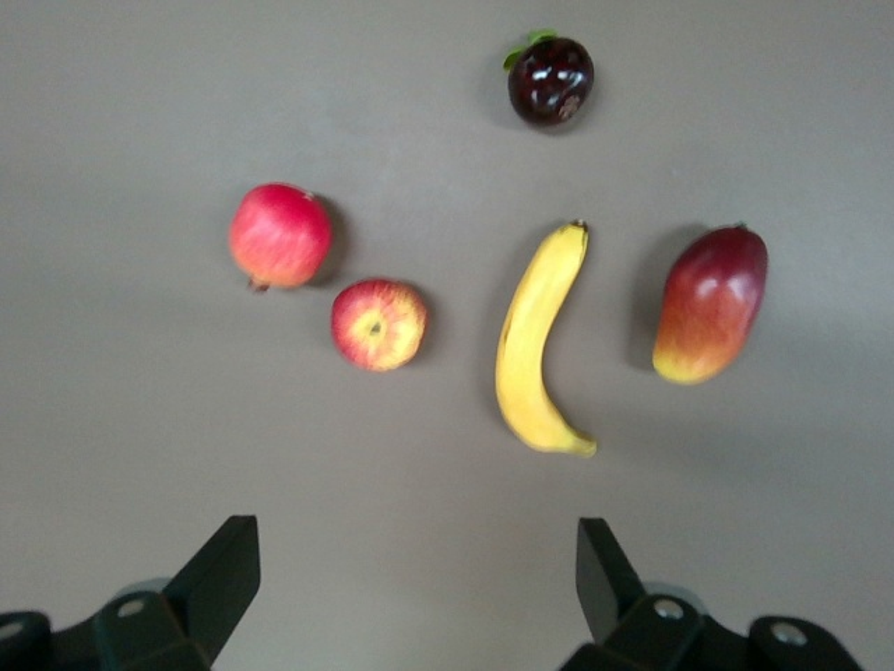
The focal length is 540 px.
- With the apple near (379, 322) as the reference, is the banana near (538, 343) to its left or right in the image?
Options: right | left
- right
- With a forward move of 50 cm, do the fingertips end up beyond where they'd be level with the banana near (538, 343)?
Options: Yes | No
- Yes
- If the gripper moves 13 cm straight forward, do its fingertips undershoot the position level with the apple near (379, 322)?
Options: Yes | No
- Yes
